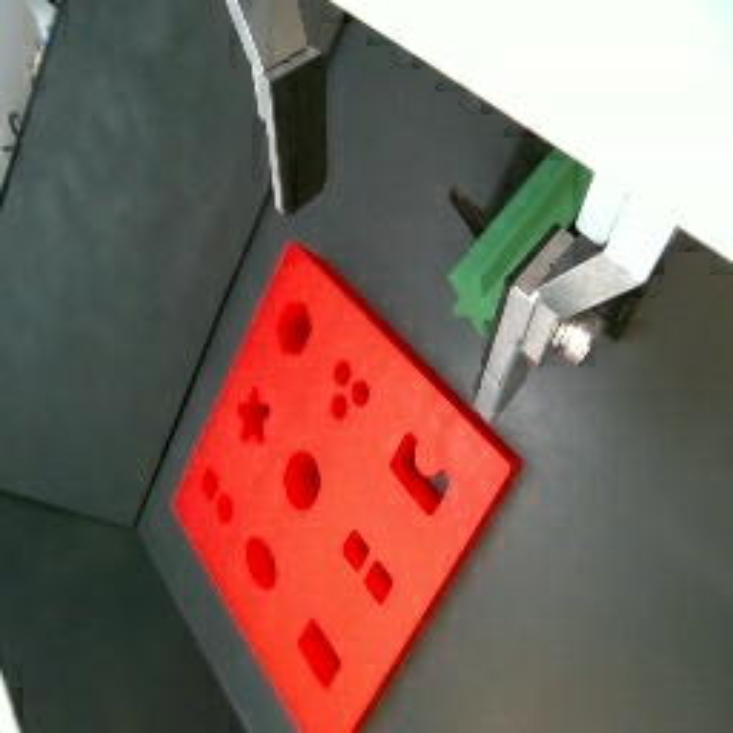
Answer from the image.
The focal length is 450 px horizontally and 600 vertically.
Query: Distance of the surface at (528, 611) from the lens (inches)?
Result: around 12.8 in
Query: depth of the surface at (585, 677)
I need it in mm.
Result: around 304 mm
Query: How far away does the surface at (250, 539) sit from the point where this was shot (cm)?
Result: around 38.9 cm
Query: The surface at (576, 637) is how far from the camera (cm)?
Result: around 30.8 cm
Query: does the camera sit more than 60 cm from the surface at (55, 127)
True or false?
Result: false
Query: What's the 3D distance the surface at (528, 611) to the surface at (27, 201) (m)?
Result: around 0.510 m
